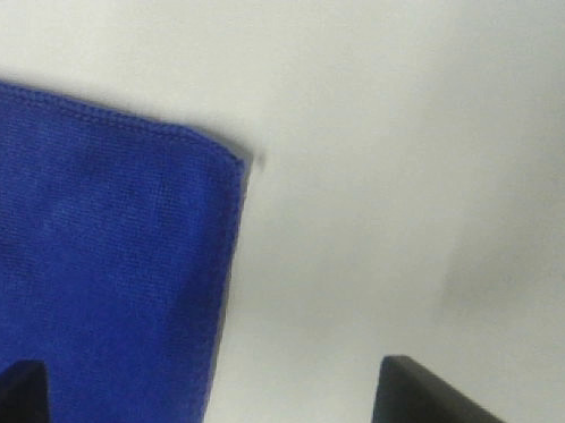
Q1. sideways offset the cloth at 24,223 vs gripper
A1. Approximately 5.8 centimetres left.

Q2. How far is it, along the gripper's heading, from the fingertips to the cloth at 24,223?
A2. It's 7.6 centimetres.

